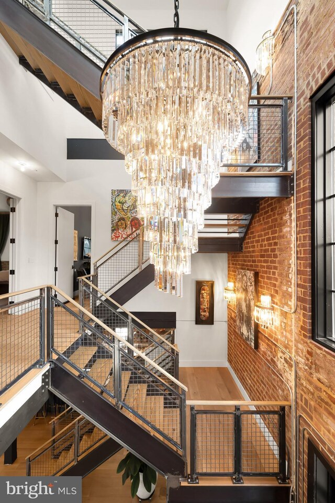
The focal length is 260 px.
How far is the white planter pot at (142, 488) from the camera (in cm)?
340.4
